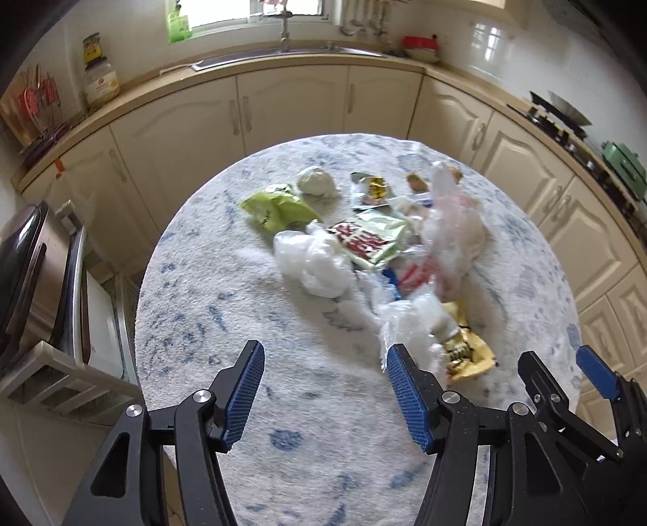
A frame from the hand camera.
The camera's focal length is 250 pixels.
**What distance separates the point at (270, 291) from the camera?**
234 millimeters

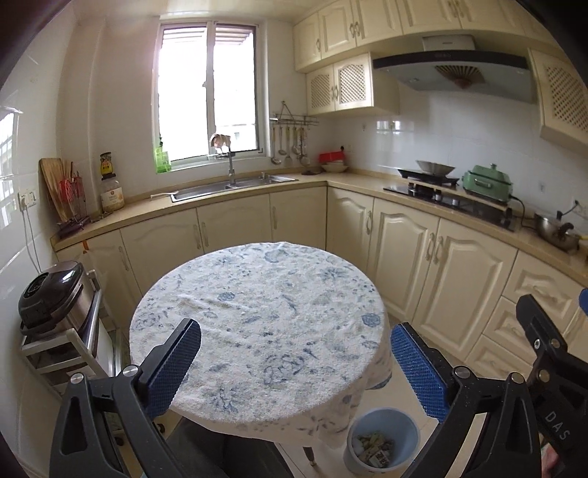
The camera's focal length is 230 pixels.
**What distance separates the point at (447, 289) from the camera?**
910 millimeters

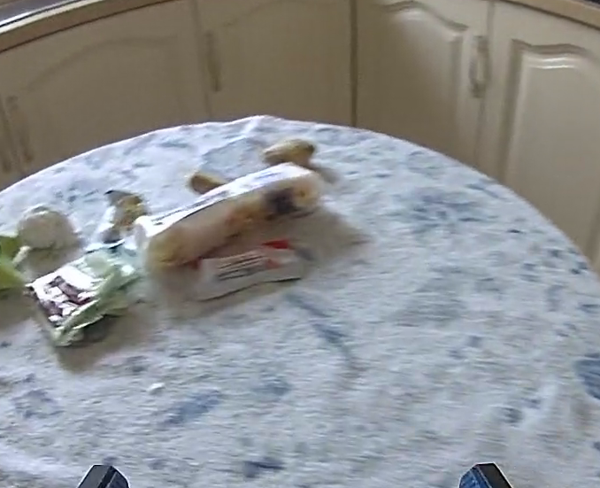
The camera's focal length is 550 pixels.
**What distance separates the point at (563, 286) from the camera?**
326 millimeters

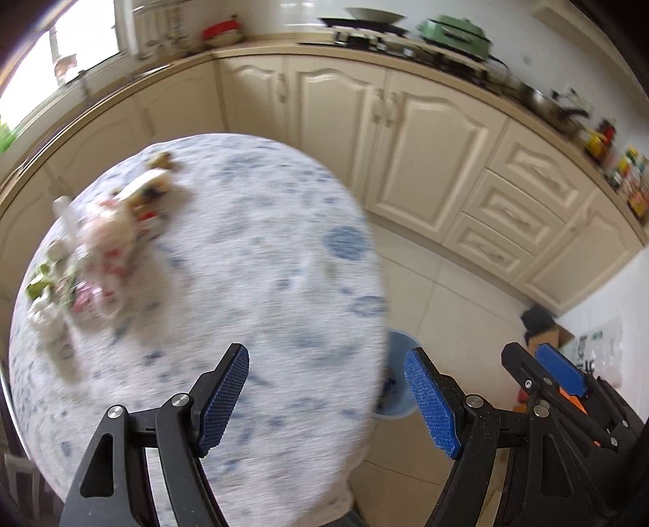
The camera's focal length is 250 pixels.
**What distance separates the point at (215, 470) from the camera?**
131 millimeters

